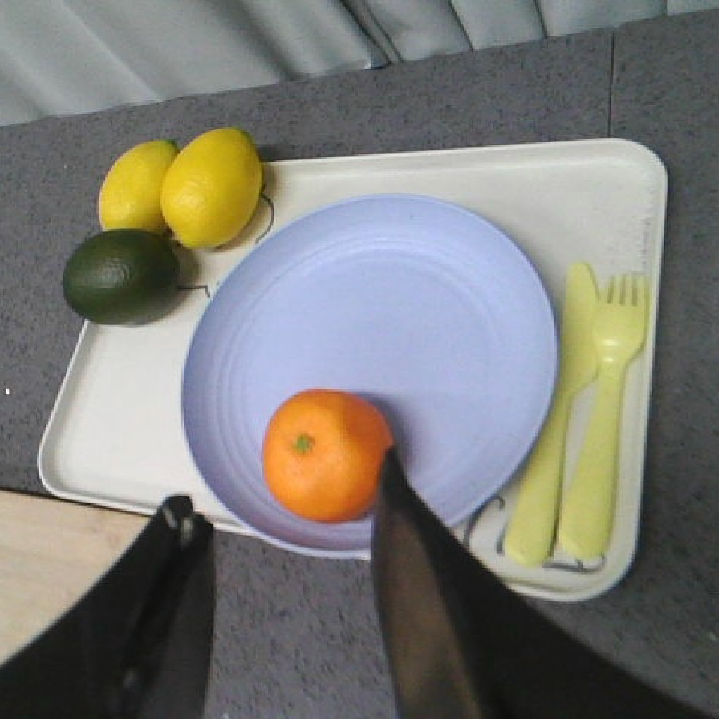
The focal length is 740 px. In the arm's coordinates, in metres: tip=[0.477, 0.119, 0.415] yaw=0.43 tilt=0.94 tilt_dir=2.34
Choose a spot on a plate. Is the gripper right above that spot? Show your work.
Plate: at (396, 300)
Going straight down, the gripper lands at: (557, 682)
Error right in the image ≈ -0.052 m
Error up in the image ≈ 0.216 m
Image right, in the arm's axes = (cos(yaw), sin(yaw)) = (cos(0.43), sin(0.43)) = (0.909, 0.417)
Image up, in the arm's axes = (-sin(yaw), cos(yaw)) = (-0.417, 0.909)
Move = error right × image right + error up × image up = -0.052 × (0.909, 0.417) + 0.216 × (-0.417, 0.909) = (-0.137, 0.175) m
Goal = tip + move = (0.477, 0.119) + (-0.137, 0.175) = (0.340, 0.294) m
Distance to move = √((-0.137)² + 0.175²) = 0.222 m
Lined up (within 0.02 m)? 0.222 ≥ 0.02, so no
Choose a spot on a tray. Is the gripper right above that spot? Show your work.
Tray: at (575, 201)
Going straight down, the gripper lands at: (557, 682)
Error right in the image ≈ 0.060 m
Error up in the image ≈ 0.252 m
Image right, in the arm's axes = (cos(yaw), sin(yaw)) = (cos(0.43), sin(0.43)) = (0.909, 0.417)
Image up, in the arm's axes = (-sin(yaw), cos(yaw)) = (-0.417, 0.909)
Move = error right × image right + error up × image up = 0.060 × (0.909, 0.417) + 0.252 × (-0.417, 0.909) = (-0.051, 0.254) m
Goal = tip + move = (0.477, 0.119) + (-0.051, 0.254) = (0.426, 0.373) m
Distance to move = √((-0.051)² + 0.254²) = 0.259 m
Lined up (within 0.02 m)? 0.259 ≥ 0.02, so no
